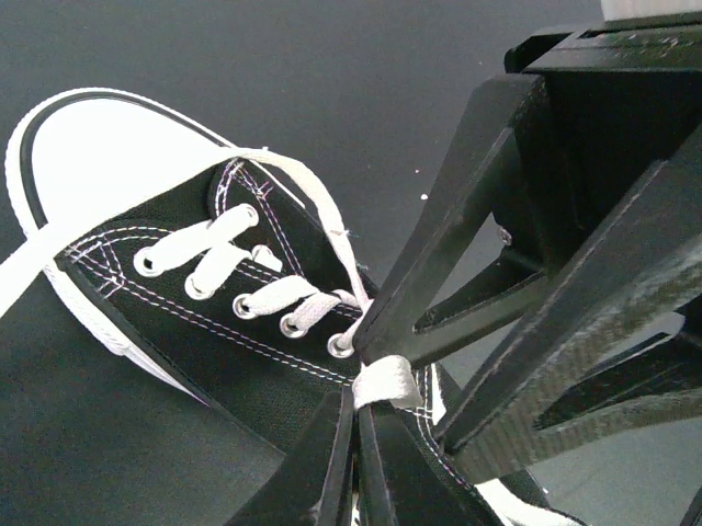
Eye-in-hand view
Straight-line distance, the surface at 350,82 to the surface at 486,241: 13 cm.
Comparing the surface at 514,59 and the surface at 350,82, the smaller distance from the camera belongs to the surface at 514,59.
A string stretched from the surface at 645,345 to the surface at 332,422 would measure 8 cm.
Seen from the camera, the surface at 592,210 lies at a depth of 12 cm.
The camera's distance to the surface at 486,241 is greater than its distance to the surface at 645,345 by 15 cm.
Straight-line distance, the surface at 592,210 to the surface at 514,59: 5 cm.
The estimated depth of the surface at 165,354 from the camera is 14 cm.
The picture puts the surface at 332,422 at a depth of 7 cm.
